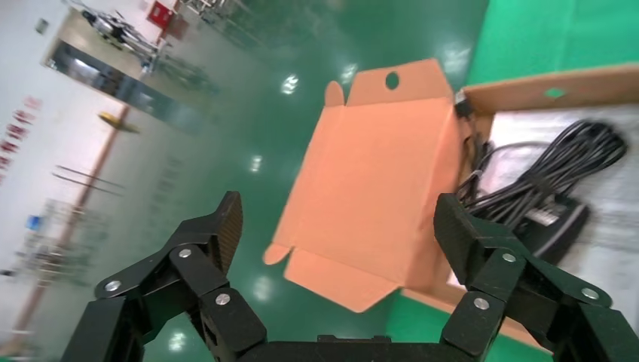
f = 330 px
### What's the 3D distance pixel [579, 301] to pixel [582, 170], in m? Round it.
0.24m

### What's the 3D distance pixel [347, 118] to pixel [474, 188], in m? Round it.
0.19m

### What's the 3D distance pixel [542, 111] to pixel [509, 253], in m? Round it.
0.29m

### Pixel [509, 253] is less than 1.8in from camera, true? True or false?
false

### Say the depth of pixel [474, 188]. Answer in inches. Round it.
13in

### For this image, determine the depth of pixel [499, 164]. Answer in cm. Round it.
34cm

